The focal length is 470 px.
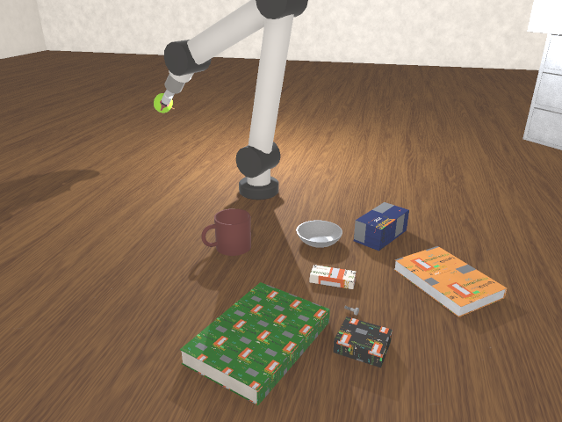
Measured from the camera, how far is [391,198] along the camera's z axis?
141.0 cm

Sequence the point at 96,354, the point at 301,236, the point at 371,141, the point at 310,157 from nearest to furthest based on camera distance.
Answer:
the point at 96,354 < the point at 301,236 < the point at 310,157 < the point at 371,141

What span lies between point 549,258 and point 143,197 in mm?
1096

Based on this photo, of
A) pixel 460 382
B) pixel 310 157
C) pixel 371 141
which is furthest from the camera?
pixel 371 141

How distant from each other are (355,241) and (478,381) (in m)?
0.474

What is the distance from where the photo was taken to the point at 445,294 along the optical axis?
3.062ft

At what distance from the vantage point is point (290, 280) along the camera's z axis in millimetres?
1019

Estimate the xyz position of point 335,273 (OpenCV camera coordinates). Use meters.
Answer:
(0.116, 0.134, 1.006)

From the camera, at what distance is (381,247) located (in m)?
1.136

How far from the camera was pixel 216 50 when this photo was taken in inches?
50.88

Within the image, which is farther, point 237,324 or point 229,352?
point 237,324

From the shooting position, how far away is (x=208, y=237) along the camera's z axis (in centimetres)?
118.8

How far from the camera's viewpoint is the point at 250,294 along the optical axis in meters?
0.922

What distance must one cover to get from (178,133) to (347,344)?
1.431m

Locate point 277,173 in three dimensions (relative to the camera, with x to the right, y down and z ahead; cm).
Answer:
(-1.3, -12.6, 158.6)

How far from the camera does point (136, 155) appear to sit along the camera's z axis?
68.75 inches

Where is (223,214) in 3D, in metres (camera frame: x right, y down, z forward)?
(-0.140, 0.007, 1.145)

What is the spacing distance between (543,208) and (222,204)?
3.024 feet

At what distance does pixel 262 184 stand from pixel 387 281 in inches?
20.90

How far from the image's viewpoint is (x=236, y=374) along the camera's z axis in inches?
28.91

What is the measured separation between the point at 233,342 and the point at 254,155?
0.660 m

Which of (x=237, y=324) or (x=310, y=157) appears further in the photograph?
(x=310, y=157)

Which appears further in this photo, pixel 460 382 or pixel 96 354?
pixel 96 354
